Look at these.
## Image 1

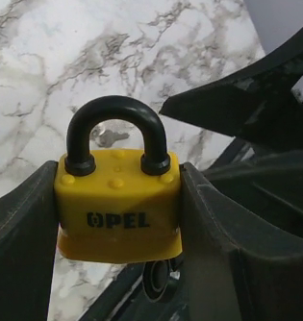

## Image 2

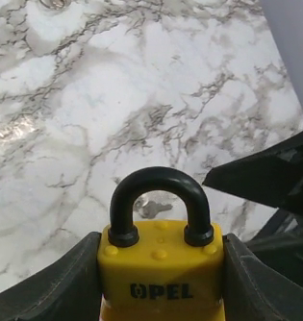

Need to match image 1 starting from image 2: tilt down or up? down
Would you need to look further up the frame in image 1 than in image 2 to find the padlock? yes
